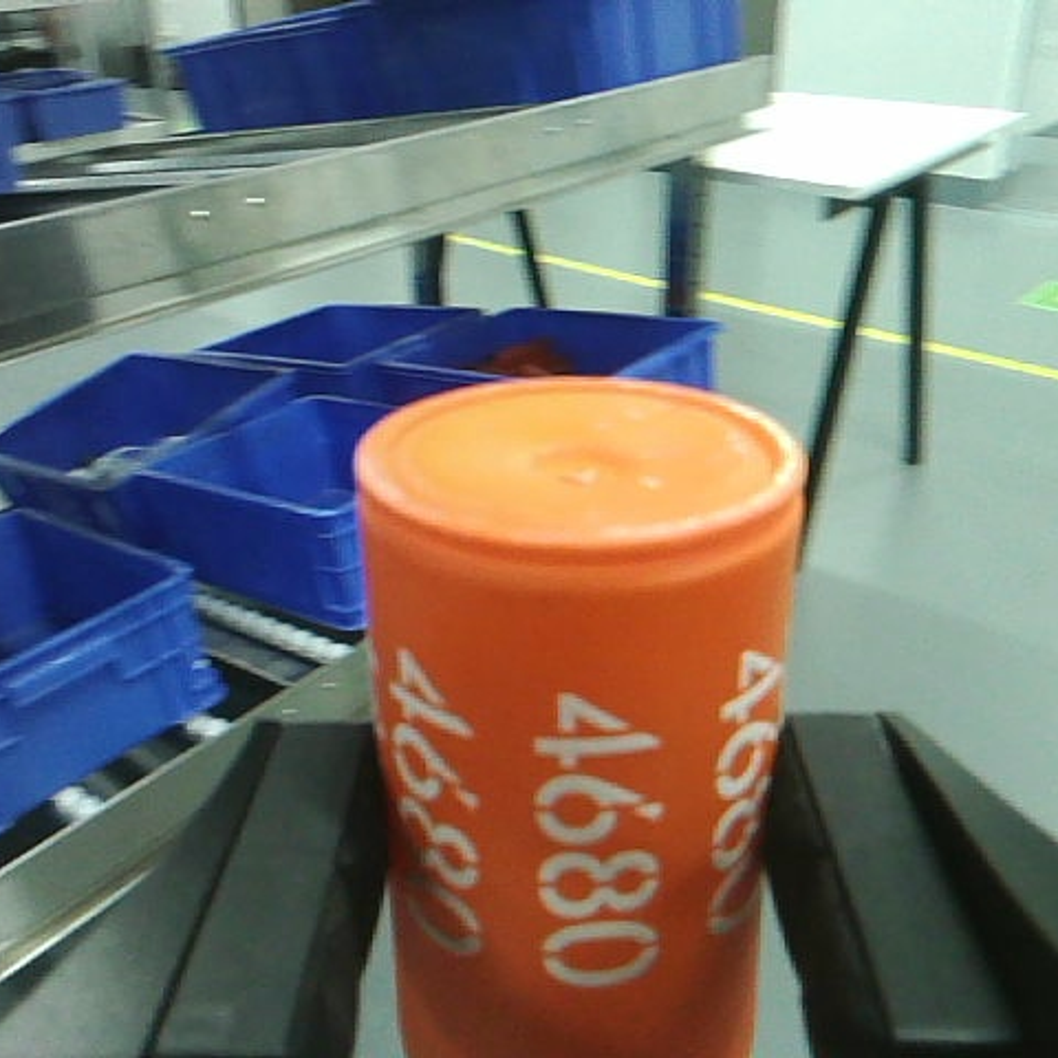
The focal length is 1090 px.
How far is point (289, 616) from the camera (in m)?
1.313
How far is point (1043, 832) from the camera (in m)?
0.091
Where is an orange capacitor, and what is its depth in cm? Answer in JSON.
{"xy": [576, 664], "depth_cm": 8.9}
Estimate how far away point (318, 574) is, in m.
1.193
